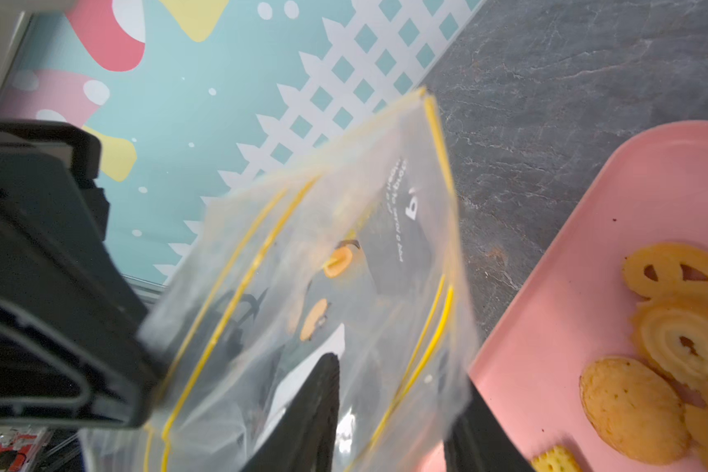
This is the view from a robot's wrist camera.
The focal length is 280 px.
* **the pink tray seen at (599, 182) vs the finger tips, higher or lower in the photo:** higher
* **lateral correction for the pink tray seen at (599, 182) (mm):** 143 right
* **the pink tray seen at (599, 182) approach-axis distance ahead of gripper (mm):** 118
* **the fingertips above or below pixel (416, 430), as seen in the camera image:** above
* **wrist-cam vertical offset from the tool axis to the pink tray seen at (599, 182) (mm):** 22 up
